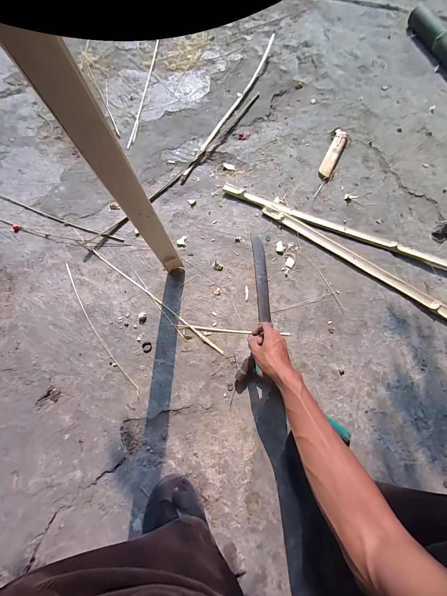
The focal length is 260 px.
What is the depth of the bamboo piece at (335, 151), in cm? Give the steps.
Endpoints: (343, 130), (322, 180)
Actual size ≈ 19.7 cm
Size in pixels = √((343 − 322)² + (180 − 130)²) = 54 px
Distance from the camera = focal length × actual size ÷ size in pixels = 260 × 19.7 ÷ 54 = 94.9 cm
